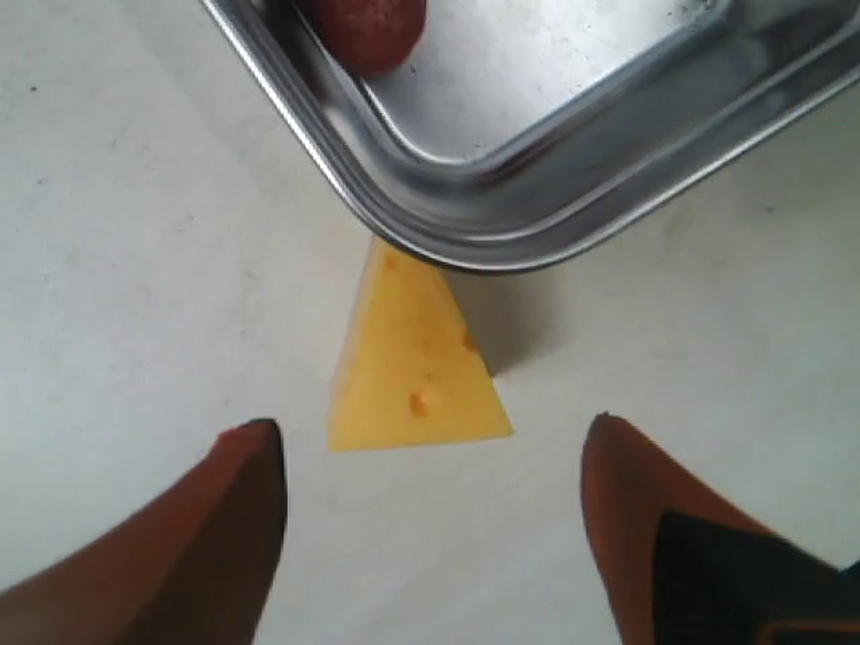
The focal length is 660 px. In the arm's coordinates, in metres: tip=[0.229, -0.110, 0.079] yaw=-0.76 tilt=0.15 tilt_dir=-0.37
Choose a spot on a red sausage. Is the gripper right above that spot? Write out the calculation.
Red sausage: at (371, 34)
Spot straight below the gripper: (405, 356)
Error right in the image ≈ -0.006 m
Error up in the image ≈ 0.077 m
Image right, in the arm's axes = (cos(yaw), sin(yaw)) = (cos(-0.76), sin(-0.76)) = (0.725, -0.689)
Image up, in the arm's axes = (-sin(yaw), cos(yaw)) = (0.689, 0.725)
Move = error right · image right + error up · image up = -0.006 · (0.725, -0.689) + 0.077 · (0.689, 0.725) = (0.049, 0.060) m
Goal = tip + move = (0.229, -0.110) + (0.049, 0.060) = (0.278, -0.050) m
Length of the move = √(0.049² + 0.060²) = 0.077 m
Lined up (within 0.02 m)? 0.077 ≥ 0.02, so no
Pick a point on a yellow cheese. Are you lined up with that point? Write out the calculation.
Yellow cheese: at (413, 386)
Spot straight below the gripper: (405, 356)
Error right in the image ≈ 0.001 m
Error up in the image ≈ -0.009 m
Image right, in the arm's axes = (cos(yaw), sin(yaw)) = (cos(-0.76), sin(-0.76)) = (0.725, -0.689)
Image up, in the arm's axes = (-sin(yaw), cos(yaw)) = (0.689, 0.725)
Move = error right · image right + error up · image up = 0.001 · (0.725, -0.689) + (-0.009) · (0.689, 0.725) = (-0.005, -0.007) m
Goal = tip + move = (0.229, -0.110) + (-0.005, -0.007) = (0.224, -0.117) m
Length of the move = √((-0.005)² + (-0.007)²) = 0.009 m
Lined up (within 0.02 m)? 0.009 < 0.02, so yes
